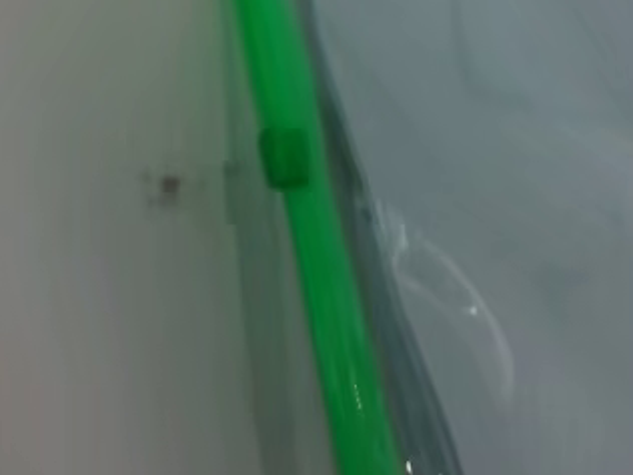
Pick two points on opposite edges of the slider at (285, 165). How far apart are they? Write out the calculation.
True size ≈ 1.1 cm
Edge pixels: (280, 127), (289, 189)
Size in pixels = √((289 - 280)² + (189 - 127)²) = 63 px
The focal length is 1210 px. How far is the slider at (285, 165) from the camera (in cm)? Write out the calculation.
Depth = focal length × true size / size in pixels = 1210 × 1.1 / 63 = 21.1 cm
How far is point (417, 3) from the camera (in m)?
0.25
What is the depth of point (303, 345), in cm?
21.2
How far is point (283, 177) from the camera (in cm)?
21.9
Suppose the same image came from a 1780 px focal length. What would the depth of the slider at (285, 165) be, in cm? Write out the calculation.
Depth = focal length × true size / size in pixels = 1780 × 1.1 / 63 = 31.1 cm
